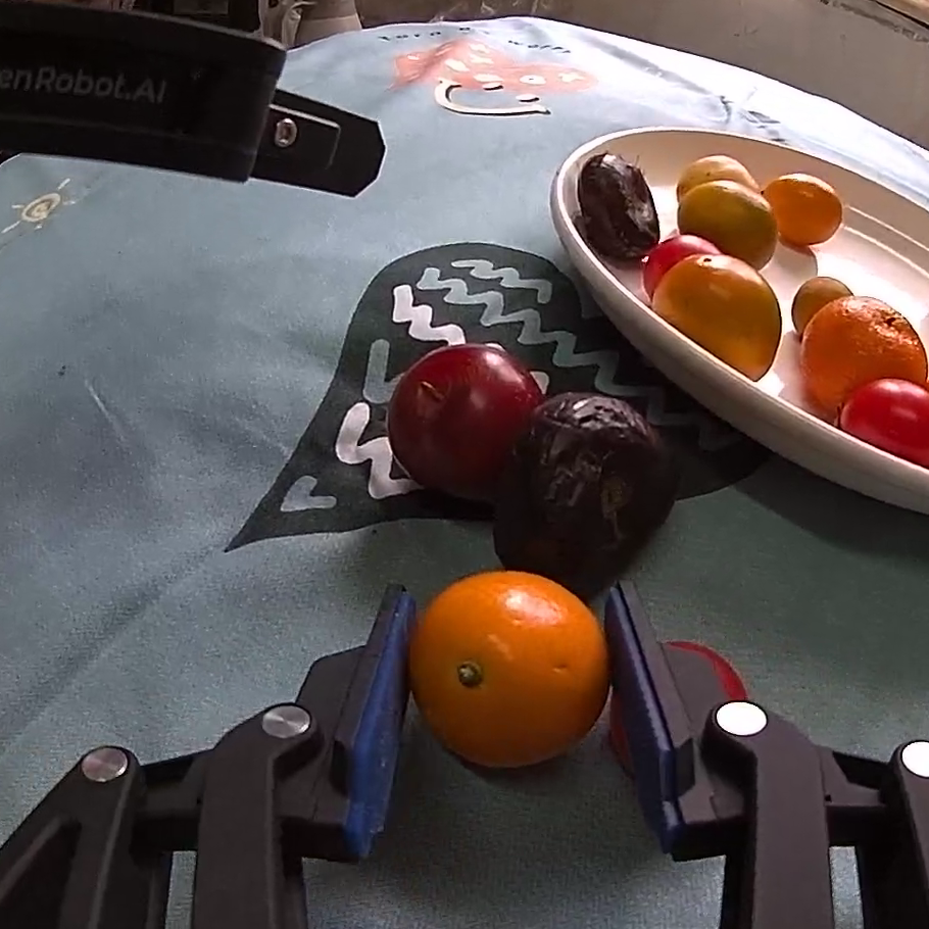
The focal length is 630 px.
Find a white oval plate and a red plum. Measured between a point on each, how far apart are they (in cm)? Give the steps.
White oval plate: pixel (912, 257), depth ≈ 27.2 cm
Red plum: pixel (465, 421), depth ≈ 13.9 cm
Offset across the image ≈ 23.7 cm
Depth offset = 27.2 - 13.9 = 13.3 cm
Distance = √(offset across the image² + depth offset²) = √(23.7² + 13.3²) = 27.2 cm
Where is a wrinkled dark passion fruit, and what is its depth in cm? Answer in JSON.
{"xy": [585, 491], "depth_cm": 12.6}
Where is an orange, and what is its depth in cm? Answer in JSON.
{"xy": [508, 668], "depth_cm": 9.2}
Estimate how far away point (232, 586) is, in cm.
13.4
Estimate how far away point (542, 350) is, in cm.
19.5
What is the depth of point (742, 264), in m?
0.17
